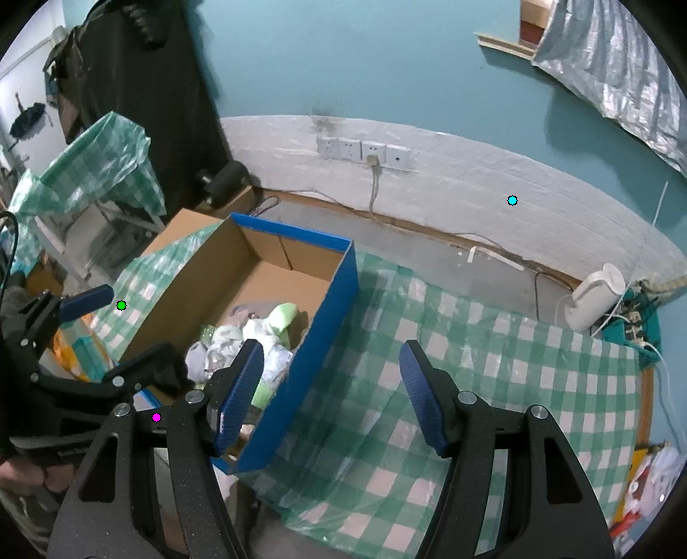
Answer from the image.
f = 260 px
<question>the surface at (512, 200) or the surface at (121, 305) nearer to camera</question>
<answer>The surface at (121, 305) sits closer.</answer>
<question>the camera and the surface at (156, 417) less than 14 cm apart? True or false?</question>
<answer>True.</answer>
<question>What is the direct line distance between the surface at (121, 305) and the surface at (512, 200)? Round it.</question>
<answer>Straight line: 112 cm.</answer>
